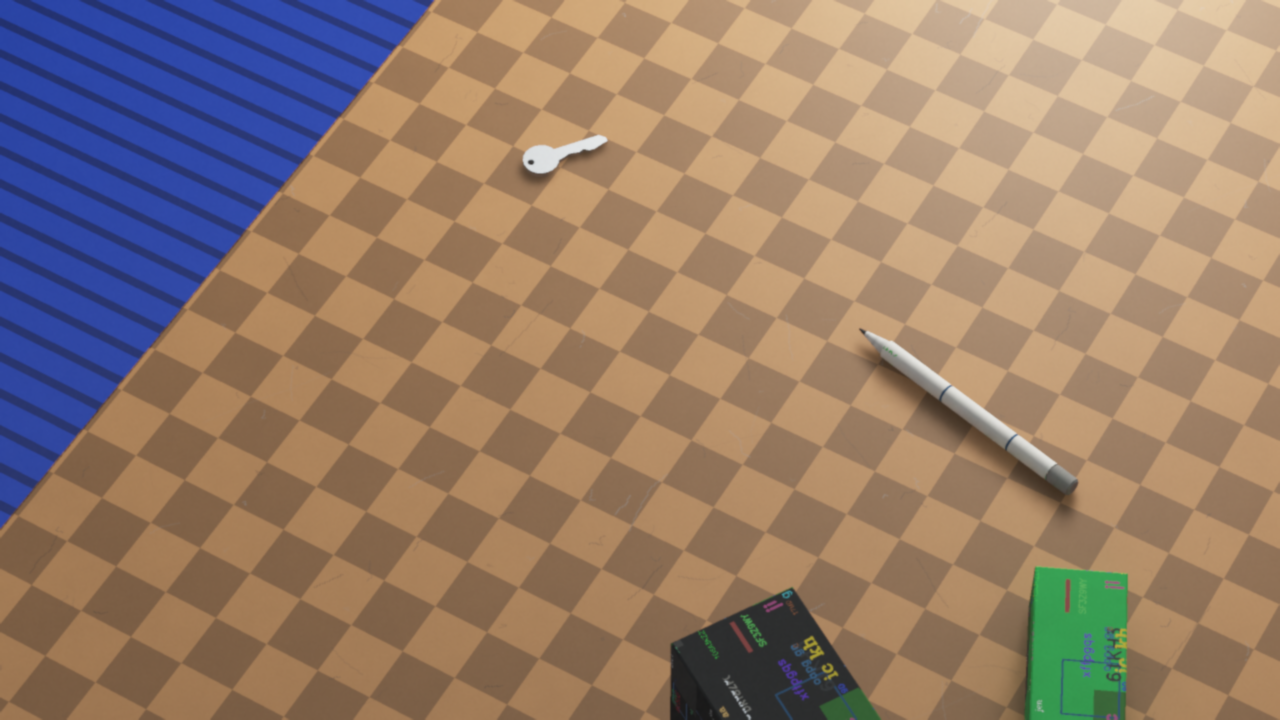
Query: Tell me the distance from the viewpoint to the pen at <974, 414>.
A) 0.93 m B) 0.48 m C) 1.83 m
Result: C)
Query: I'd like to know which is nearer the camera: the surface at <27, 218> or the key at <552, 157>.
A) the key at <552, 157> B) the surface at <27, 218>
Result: A)
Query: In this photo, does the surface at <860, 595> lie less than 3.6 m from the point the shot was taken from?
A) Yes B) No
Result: A)
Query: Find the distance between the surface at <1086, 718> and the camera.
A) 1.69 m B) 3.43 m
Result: A)
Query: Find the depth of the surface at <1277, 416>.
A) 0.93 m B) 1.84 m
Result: B)
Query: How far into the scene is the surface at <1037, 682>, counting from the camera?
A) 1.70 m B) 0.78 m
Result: A)
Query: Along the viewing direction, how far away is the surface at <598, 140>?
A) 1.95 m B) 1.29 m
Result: A)
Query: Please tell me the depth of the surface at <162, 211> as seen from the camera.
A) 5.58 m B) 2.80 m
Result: B)
